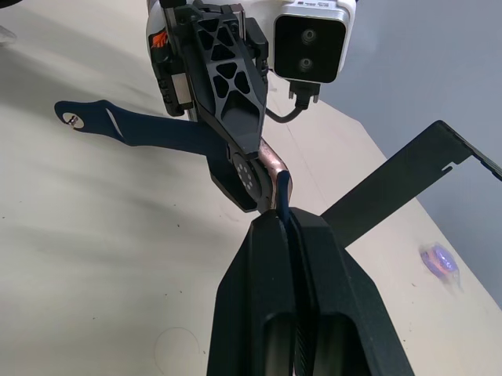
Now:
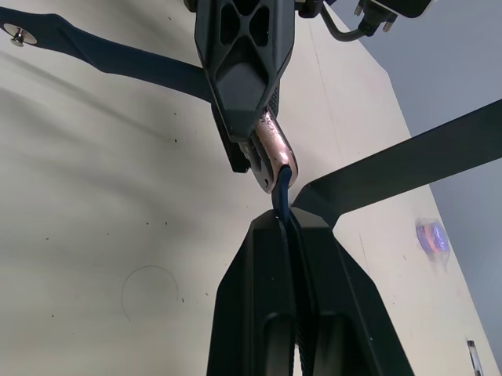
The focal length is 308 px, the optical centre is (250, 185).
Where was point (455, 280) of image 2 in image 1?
[479, 299]
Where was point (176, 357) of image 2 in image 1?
out of view
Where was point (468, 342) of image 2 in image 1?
out of view
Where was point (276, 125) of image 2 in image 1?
moved
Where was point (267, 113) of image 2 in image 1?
moved
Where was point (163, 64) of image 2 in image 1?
moved
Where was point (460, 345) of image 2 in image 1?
out of view
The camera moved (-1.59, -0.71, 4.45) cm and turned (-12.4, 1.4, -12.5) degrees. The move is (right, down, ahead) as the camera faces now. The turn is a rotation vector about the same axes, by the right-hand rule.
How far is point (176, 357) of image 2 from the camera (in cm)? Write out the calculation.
In image 1: out of view, so can't triangulate
Estimated depth ≈ 13.6 cm
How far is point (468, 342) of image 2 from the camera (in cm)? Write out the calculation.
In image 1: out of view, so can't triangulate
Estimated depth ≈ 46.5 cm
